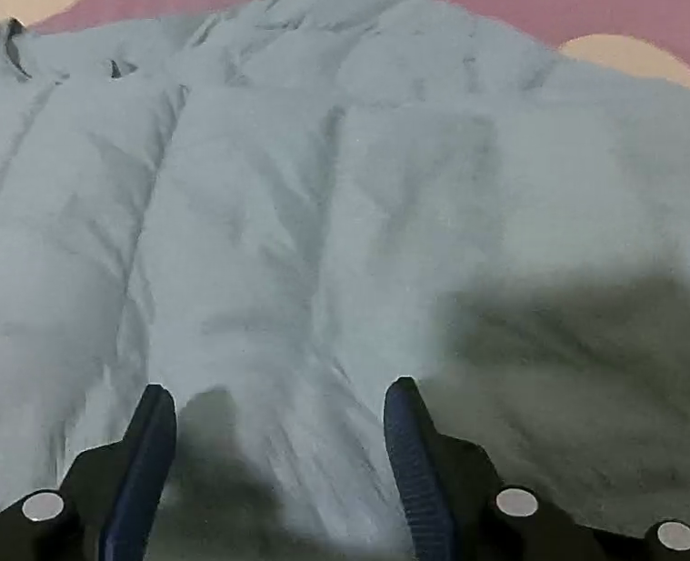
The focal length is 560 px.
Question: Farther one, the spot at pixel 315,196 or the spot at pixel 575,414?
Answer: spot at pixel 315,196

Question: Farther one, the spot at pixel 174,103 or the spot at pixel 279,218?
Answer: spot at pixel 174,103

Question: I'm wondering how far the spot at pixel 174,103 is from the spot at pixel 279,218. Use cm. Digits only.
Answer: 7

Question: How far back from the lens is the spot at pixel 422,167 in cm? Digits only.
Answer: 17

Question: the depth at the spot at pixel 256,215 in cm? Digits only.
Answer: 16

Question: distance from the spot at pixel 315,196 to the spot at pixel 422,167 in cm? Digits only.
Answer: 3

Question: How far does the spot at pixel 210,209 lie from the point of view of this shot in cm? Digits only.
Answer: 16

